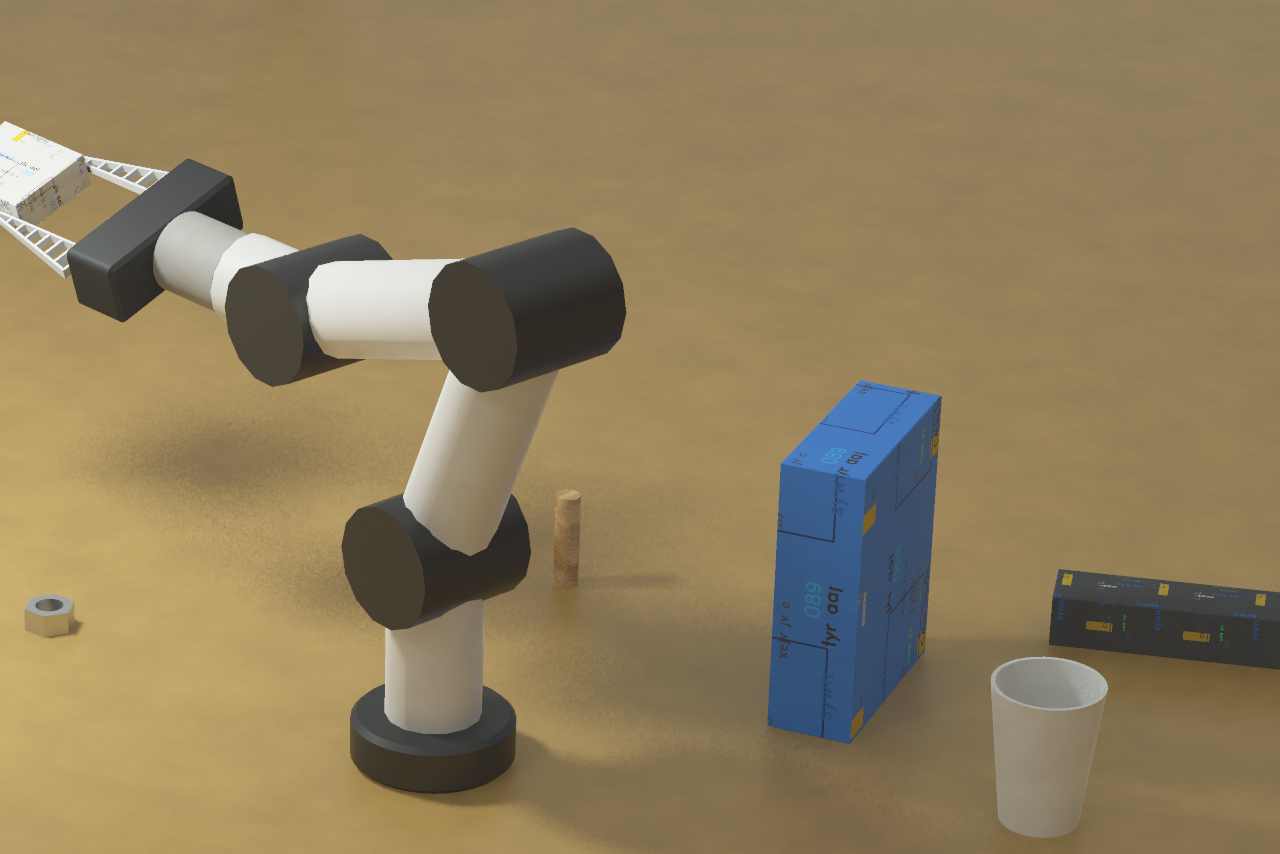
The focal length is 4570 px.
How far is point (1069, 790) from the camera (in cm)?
304.5
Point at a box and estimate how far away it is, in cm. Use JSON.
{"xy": [853, 560], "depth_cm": 311.6}
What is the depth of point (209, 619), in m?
3.314
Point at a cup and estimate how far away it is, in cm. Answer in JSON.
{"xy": [1044, 741], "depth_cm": 302.0}
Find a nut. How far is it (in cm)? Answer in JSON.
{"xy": [49, 615], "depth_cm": 327.3}
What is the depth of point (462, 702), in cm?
308.9
